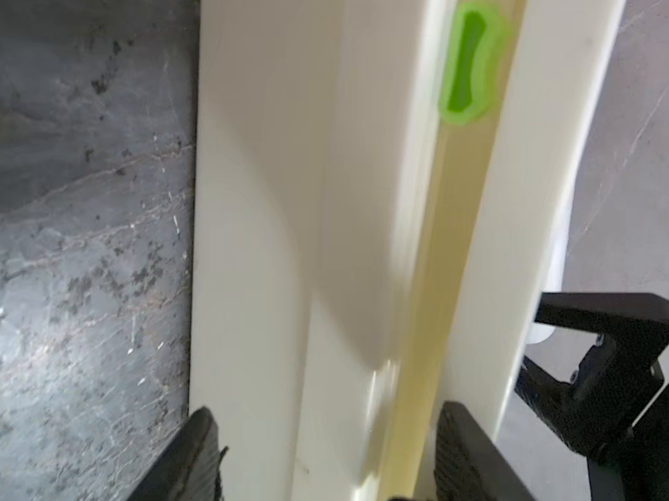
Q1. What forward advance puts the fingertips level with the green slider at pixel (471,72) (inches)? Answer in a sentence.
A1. The fingertips would draw even with the green slider at pixel (471,72) after a forward move of 0.8 inches.

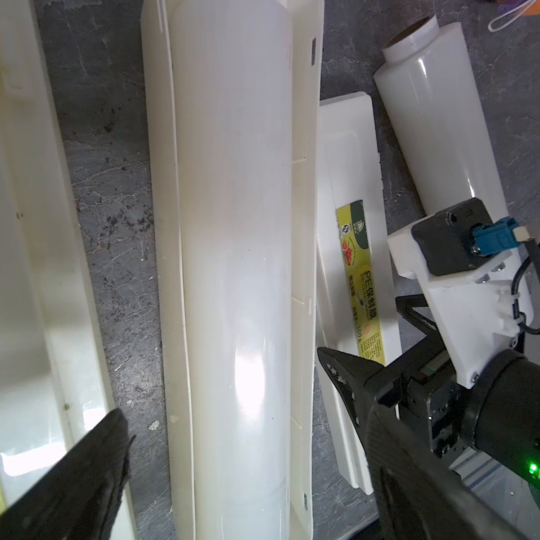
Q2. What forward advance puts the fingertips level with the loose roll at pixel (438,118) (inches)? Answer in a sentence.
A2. The fingertips would draw even with the loose roll at pixel (438,118) after a forward move of 8.0 inches.

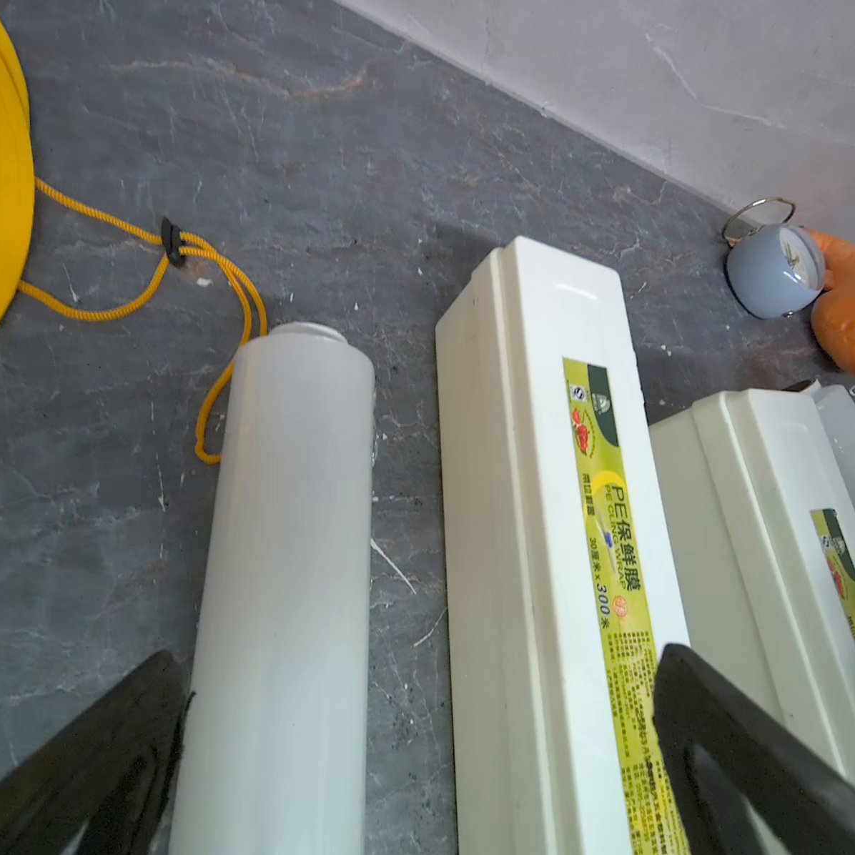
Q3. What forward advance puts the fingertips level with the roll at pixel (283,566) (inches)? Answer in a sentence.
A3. The fingertips would draw even with the roll at pixel (283,566) after a forward move of 2.8 inches.

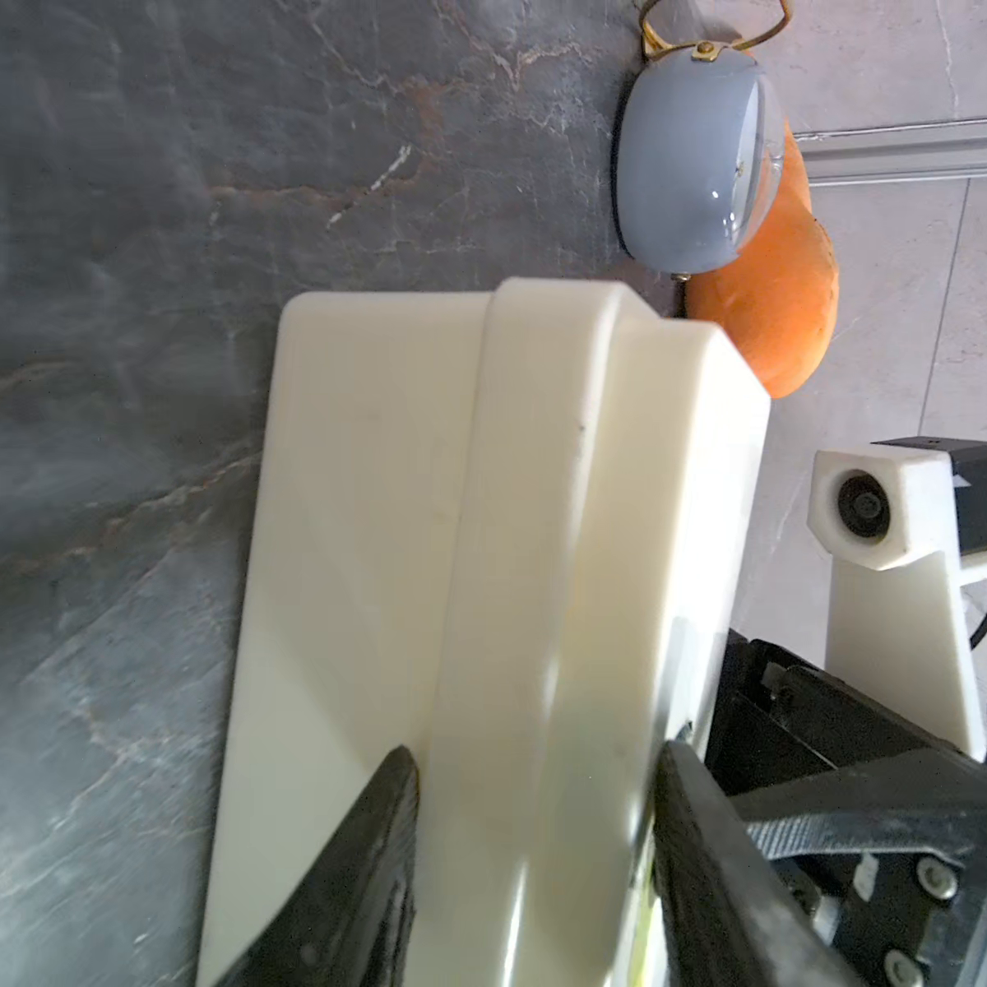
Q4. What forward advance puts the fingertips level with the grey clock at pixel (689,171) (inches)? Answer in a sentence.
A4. The fingertips would draw even with the grey clock at pixel (689,171) after a forward move of 7.7 inches.

